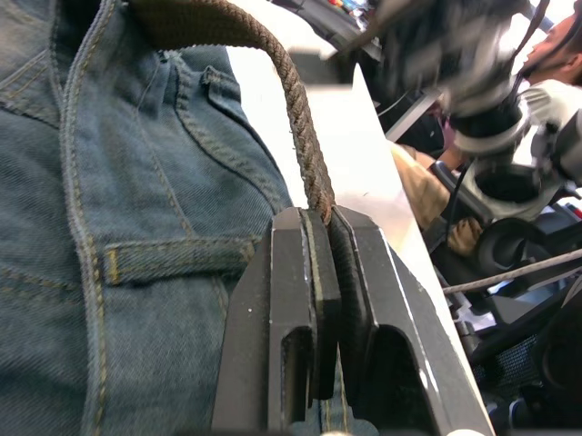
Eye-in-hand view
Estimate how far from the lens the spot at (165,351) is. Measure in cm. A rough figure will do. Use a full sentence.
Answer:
The spot at (165,351) has a depth from the camera of 11cm.
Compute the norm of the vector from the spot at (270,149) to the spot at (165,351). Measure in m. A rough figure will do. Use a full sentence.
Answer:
The 3D distance between the spot at (270,149) and the spot at (165,351) comes to 0.17m.
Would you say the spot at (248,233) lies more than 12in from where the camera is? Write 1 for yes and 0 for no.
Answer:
0
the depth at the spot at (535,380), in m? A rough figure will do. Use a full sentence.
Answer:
The range from the camera to the spot at (535,380) is 0.43m.
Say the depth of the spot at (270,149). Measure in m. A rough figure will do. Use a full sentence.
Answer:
The camera sees the spot at (270,149) at a depth of 0.25m.
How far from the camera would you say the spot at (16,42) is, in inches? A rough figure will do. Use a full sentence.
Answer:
The spot at (16,42) appears at a camera distance of 6in.
